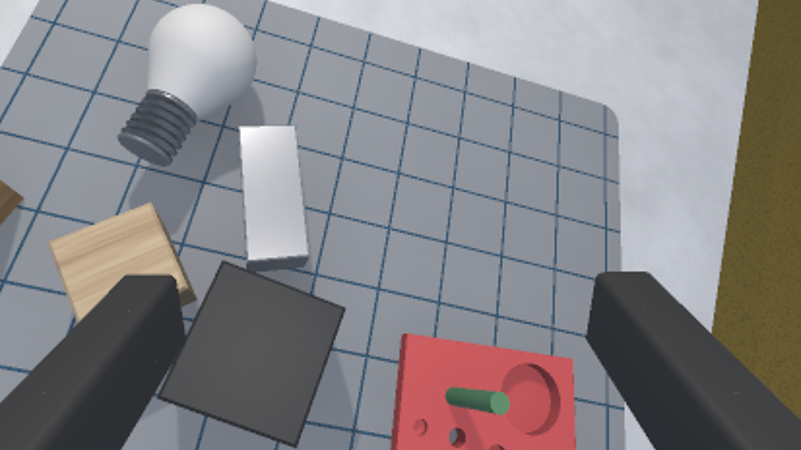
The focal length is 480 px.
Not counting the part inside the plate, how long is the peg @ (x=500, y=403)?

4.7 centimeters

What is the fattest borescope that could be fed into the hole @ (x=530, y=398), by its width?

3.2 centimeters

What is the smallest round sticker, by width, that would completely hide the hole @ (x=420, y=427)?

0.7 centimeters

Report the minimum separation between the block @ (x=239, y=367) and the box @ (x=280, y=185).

0.6 centimeters

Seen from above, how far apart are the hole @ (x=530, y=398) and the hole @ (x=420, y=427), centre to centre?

5.8 centimeters

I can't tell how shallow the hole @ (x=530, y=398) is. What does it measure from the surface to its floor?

0.9 centimeters

